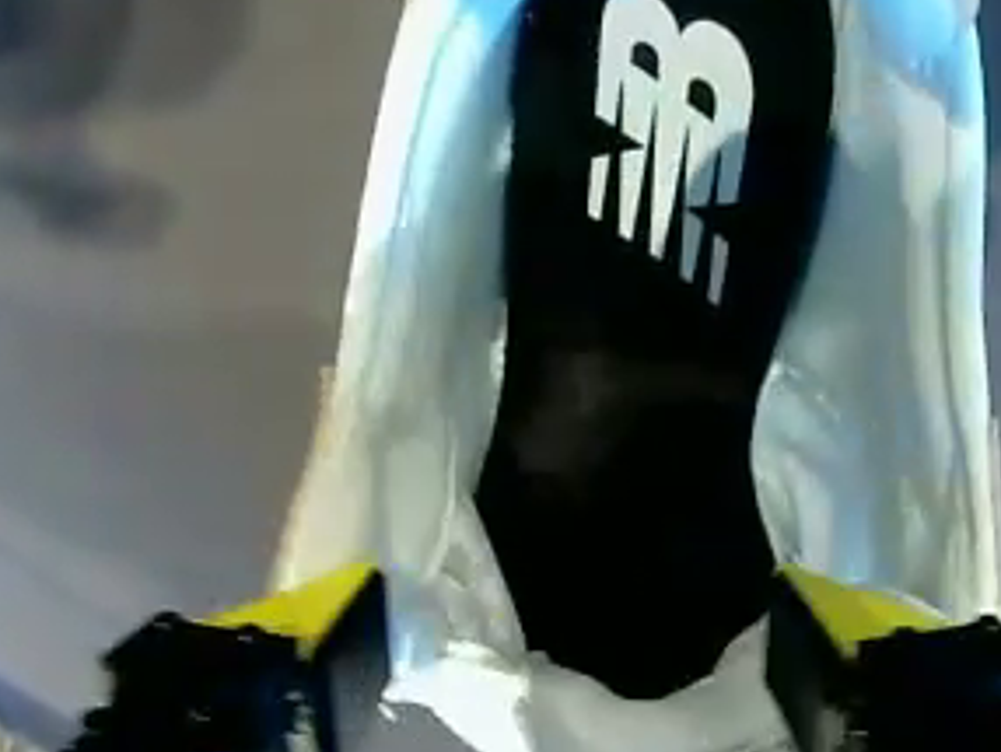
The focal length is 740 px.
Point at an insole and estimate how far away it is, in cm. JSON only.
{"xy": [677, 47], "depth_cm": 12.4}
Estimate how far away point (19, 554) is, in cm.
27.8
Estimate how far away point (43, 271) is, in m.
0.207
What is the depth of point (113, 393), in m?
0.224
